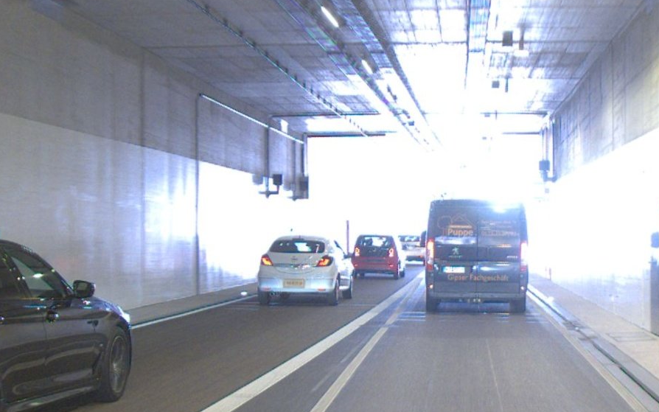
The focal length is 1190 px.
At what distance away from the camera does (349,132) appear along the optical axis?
44.1m

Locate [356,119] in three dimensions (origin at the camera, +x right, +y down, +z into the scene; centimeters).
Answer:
(89, -271, 3906)

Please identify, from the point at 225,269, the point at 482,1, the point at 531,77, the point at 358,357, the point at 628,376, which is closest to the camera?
the point at 628,376

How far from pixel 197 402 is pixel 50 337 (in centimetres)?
228

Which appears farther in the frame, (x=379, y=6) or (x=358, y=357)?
(x=379, y=6)

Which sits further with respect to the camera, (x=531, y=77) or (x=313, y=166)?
(x=313, y=166)

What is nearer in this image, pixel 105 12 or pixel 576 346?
pixel 576 346

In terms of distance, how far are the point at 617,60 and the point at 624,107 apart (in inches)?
59.1

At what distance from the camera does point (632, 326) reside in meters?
19.1

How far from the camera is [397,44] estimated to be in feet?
77.0

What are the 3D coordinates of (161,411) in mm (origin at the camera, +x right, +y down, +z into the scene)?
(-1481, 1739, 10737)

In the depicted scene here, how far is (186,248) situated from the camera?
27.0 metres

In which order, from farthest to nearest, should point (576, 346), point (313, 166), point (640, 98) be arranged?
point (313, 166) > point (640, 98) > point (576, 346)

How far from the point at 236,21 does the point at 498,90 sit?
1053 cm

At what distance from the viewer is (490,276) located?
22.5m

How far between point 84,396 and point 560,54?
1664cm

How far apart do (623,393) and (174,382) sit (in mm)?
4677

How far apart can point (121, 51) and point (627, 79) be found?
933 cm

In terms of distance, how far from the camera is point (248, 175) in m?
34.0

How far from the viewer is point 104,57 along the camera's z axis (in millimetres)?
21721

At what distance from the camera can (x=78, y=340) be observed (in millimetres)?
9790

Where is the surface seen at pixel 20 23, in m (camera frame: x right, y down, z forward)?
(-4.51, -2.55, 18.13)

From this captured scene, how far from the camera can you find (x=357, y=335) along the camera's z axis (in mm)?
18223
